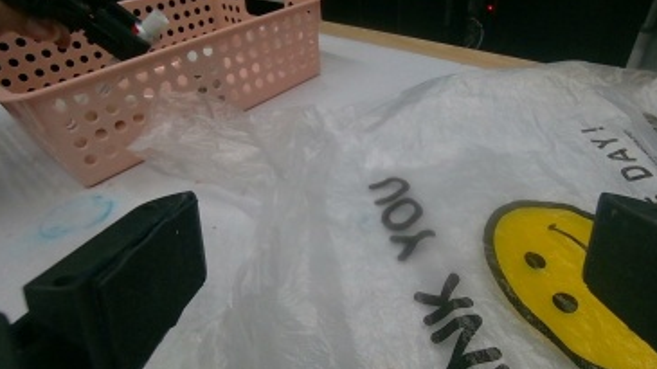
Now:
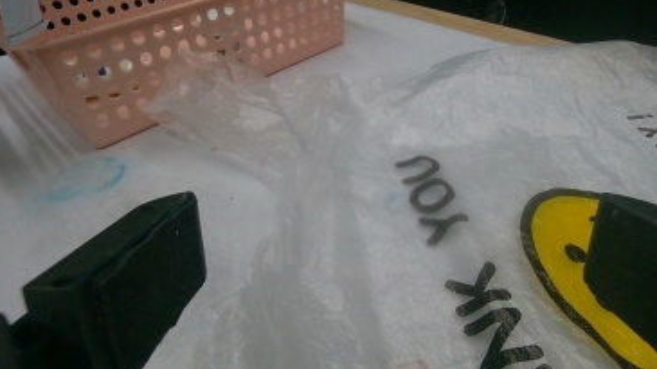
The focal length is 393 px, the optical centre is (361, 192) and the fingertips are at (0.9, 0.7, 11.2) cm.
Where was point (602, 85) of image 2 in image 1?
[557, 102]
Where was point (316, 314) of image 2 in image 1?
[292, 331]
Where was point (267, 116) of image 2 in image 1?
[245, 148]
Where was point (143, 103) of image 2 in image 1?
[128, 142]
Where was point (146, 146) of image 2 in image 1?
[133, 183]
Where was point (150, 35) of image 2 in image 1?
[134, 78]
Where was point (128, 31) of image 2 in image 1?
[114, 76]
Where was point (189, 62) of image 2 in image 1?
[171, 101]
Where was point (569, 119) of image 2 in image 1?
[529, 135]
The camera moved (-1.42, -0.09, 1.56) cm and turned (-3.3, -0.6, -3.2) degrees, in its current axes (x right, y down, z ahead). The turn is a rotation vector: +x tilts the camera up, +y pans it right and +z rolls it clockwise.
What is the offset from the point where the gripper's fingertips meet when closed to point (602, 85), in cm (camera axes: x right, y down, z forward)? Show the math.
Same point in image 1: (557, 102)
Lens distortion: small
With the camera's turn undone = (557, 102) rotated by (3.3, 0.6, 3.2) degrees = (570, 89)
Parallax in x = 570 - 602 = -32 px
Pixels from centre = 570 - 361 = 209 px
Depth = (focal length * move right - pixels from centre * move ahead) / parallax = (393 * (-1.42) - 209 * 1.56) / (-32) = (-558.06 - 326.04) / (-32) = -884.1 / (-32) = 27.6 cm
Right of the camera ≈ 17.1 cm
Down from the camera ≈ -7.6 cm
Offset = (right, down, depth) - fingertips = (17.1, -7.6, 27.6) - (0.9, 0.7, 11.2) = (16.2, -8.3, 16.4) cm
Between the fingers? no
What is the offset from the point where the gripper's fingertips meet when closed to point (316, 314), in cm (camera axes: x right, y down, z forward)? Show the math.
Same point in image 1: (292, 331)
Lens distortion: small
With the camera's turn undone = (292, 331) rotated by (3.3, 0.6, 3.2) degrees = (291, 302)
Parallax in x = 291 - 316 = -25 px
Pixels from centre = 291 - 361 = -70 px
Depth = (focal length * move right - pixels from centre * move ahead) / parallax = (393 * (-1.42) - (-70) * 1.56) / (-25) = (-558.06 - (-109.2)) / (-25) = -448.86 / (-25) = 18.0 cm
Right of the camera = (x - centre x) * depth / focal length = (316 - 361) * 18.0 / 393 = -2.1 cm
Down from the camera = (y - centre y) * depth / focal length = (314 - 192) * 18.0 / 393 = 5.6 cm
Offset = (right, down, depth) - fingertips = (-2.1, 5.6, 18.0) - (0.9, 0.7, 11.2) = (-3.0, 4.9, 6.8) cm
Between the fingers? no
